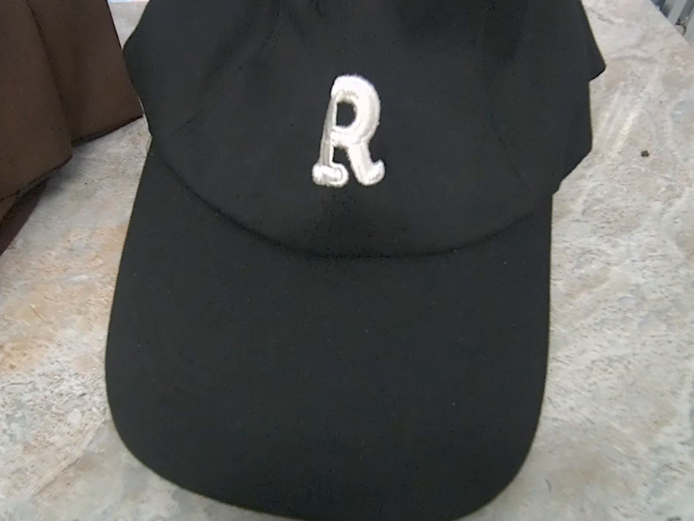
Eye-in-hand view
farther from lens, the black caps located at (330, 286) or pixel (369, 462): The black caps located at (330, 286).
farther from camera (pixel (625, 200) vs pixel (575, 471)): Pixel (625, 200).
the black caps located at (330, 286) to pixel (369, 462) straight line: 56mm.
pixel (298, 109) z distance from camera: 183mm.
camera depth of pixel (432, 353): 173mm.
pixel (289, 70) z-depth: 195mm.
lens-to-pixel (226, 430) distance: 155mm.
